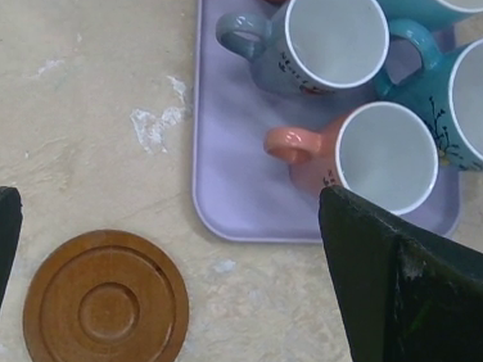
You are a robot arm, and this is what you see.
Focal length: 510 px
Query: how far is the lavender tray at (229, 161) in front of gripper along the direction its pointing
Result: 5.4 inches forward.
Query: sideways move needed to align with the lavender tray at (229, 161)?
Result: Probably 1.7 inches right.
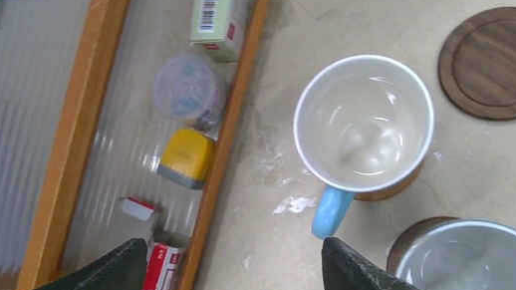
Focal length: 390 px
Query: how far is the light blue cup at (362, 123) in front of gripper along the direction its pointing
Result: 6.8 inches forward.
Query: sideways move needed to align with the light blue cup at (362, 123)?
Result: Probably 3.9 inches right.
